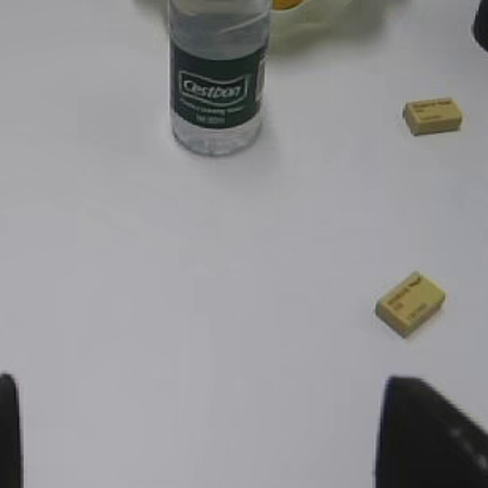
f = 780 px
how long is the thing, the yellow eraser at (417, 298)
Answer in centimeters. Just the number. 3
how wide would u say the yellow eraser at (417, 298) is
Answer in centimeters. Just the number. 2
Compute the depth of the yellow eraser at (417, 298) in camera coordinates. Answer in centimeters. Just the number. 39
